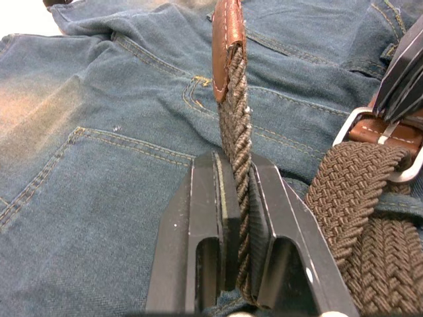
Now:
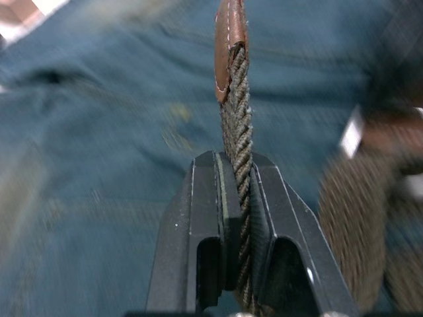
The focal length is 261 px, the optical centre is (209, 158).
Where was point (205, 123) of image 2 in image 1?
hidden
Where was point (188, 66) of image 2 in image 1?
hidden
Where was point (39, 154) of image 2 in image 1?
[79, 88]
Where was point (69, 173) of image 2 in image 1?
[99, 106]
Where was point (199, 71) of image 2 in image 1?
hidden
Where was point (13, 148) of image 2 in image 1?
[59, 80]
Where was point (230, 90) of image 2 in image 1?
on the gripper
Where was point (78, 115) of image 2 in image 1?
[118, 64]
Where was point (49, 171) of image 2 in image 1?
[83, 101]
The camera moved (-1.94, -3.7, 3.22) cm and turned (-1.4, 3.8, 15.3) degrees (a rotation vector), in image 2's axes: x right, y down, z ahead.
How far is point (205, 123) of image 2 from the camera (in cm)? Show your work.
Same point in image 1: hidden, so can't triangulate
Estimated depth ≈ 19.6 cm
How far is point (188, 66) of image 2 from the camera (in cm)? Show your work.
Same point in image 1: hidden, so can't triangulate
Estimated depth ≈ 24.1 cm
